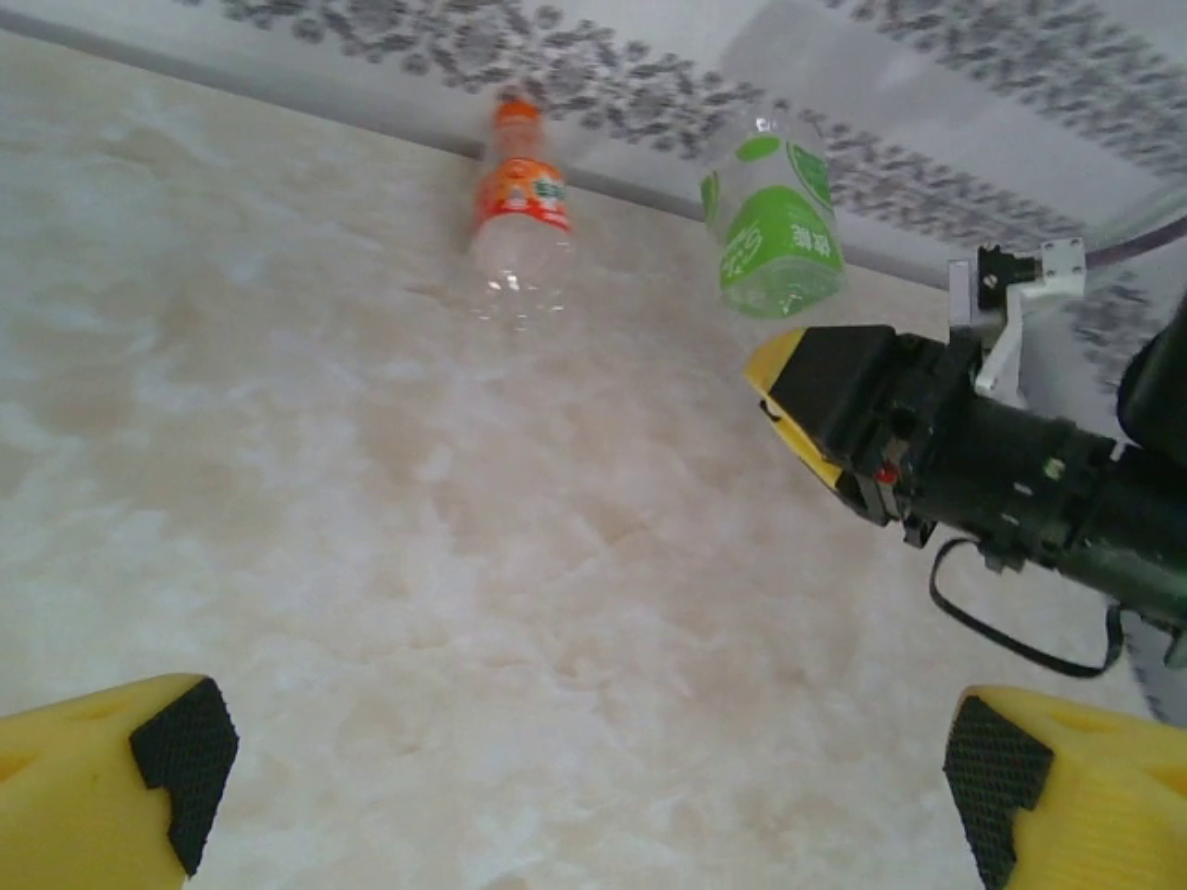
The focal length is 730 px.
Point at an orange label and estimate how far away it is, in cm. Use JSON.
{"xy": [522, 186], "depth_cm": 40.7}
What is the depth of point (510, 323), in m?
0.43
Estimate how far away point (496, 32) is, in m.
0.41
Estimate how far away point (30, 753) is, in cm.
7.0
